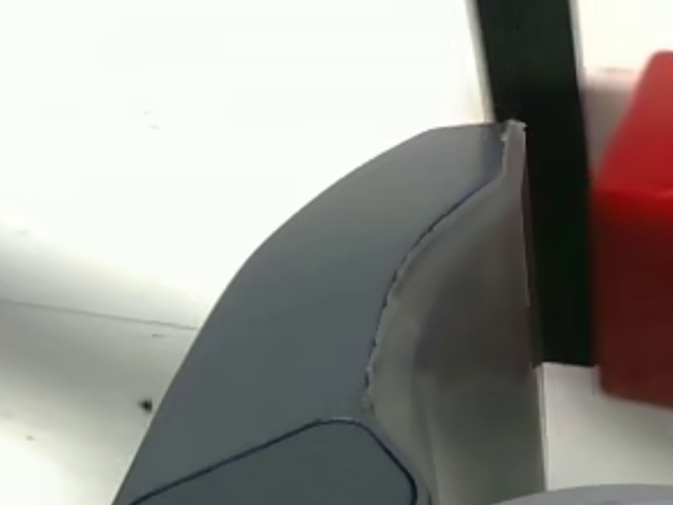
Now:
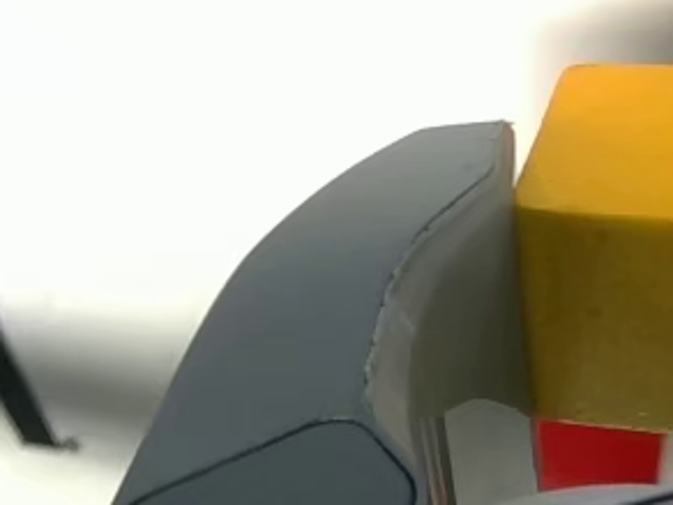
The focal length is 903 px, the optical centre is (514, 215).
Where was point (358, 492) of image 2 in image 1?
on the gripper
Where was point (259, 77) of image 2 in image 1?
out of view
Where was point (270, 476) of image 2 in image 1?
on the gripper
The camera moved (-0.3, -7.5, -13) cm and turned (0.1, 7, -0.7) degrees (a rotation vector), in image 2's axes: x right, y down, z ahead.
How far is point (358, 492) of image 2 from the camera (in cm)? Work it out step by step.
Same point in image 1: it moves with the camera, so can't triangulate
Estimated depth ≈ 6.9 cm
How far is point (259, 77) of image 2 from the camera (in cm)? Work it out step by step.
Same point in image 1: out of view, so can't triangulate
Estimated depth ≈ 24.0 cm
